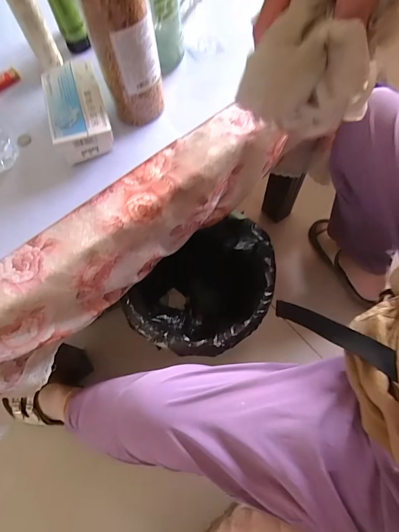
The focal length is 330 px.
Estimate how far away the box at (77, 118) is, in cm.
43.1
